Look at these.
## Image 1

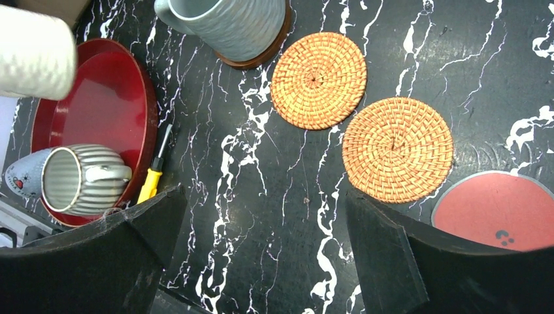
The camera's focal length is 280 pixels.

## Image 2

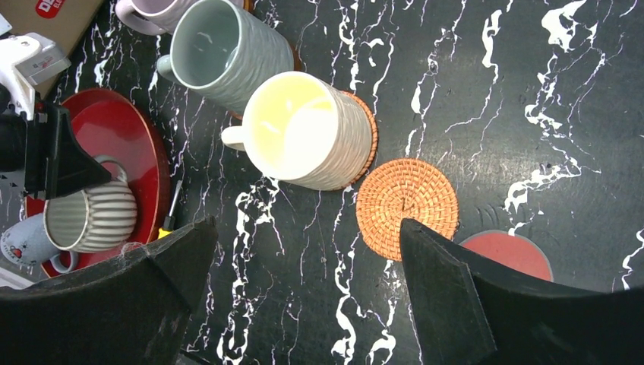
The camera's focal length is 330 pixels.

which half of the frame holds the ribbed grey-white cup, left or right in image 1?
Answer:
Left
